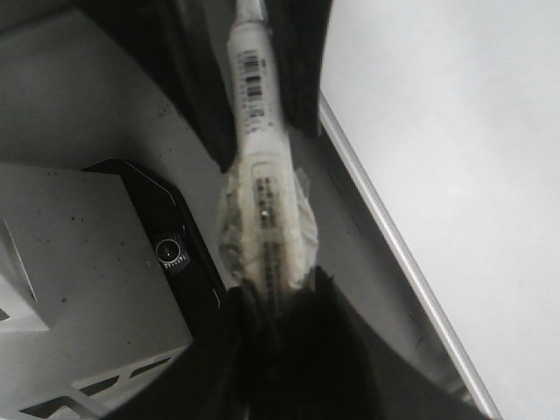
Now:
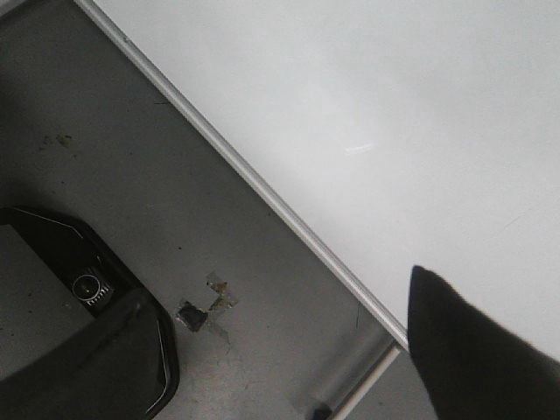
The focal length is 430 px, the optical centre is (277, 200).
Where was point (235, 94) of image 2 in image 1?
[382, 114]
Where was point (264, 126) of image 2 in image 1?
[402, 151]
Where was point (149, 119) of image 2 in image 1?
hidden
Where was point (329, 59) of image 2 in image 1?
[498, 104]
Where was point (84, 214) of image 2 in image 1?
[180, 184]
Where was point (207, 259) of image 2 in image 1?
hidden
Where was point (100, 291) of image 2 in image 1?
[178, 258]
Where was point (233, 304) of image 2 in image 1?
hidden
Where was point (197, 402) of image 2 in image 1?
hidden
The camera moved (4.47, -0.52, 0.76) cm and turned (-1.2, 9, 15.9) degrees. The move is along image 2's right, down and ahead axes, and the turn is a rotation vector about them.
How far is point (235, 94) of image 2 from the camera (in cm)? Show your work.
In image 1: (382, 114)
Lens distortion: small
Corrected for the turn = (382, 114) rotated by (1.2, -9, -15.9) degrees = (286, 91)
Parallax in x = 286 − 235 = 51 px
Pixels from centre = 286 − 277 = 9 px
Depth = (focal length × move right − pixels from centre × move ahead) ÷ parallax = (430 × 4.47 − 9 × 0.76) ÷ 51 = (1922.1 − 6.84) ÷ 51 = 1915.26 ÷ 51 = 37.6 cm
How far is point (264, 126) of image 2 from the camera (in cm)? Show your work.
In image 1: (402, 151)
Lens distortion: small
Corrected for the turn = (402, 151) rotated by (1.2, -9, -15.9) degrees = (314, 121)
Parallax in x = 314 − 264 = 50 px
Pixels from centre = 314 − 277 = 37 px
Depth = (focal length × move right − pixels from centre × move ahead) ÷ parallax = (430 × 4.47 − 37 × 0.76) ÷ 50 = (1922.1 − 28.12) ÷ 50 = 1893.98 ÷ 50 = 37.9 cm
